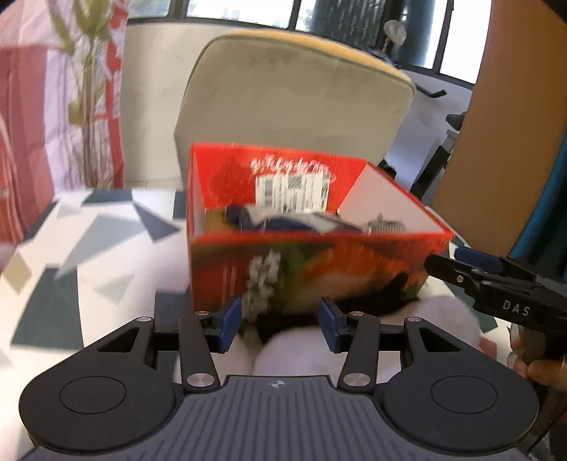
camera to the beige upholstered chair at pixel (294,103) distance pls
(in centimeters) 36.2
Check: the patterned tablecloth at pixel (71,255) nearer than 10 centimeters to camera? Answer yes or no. No
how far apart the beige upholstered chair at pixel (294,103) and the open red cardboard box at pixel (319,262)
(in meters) 0.267
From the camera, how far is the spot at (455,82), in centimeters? 94.7
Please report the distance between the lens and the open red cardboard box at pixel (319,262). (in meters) 0.217
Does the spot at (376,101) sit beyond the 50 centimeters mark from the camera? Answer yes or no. No
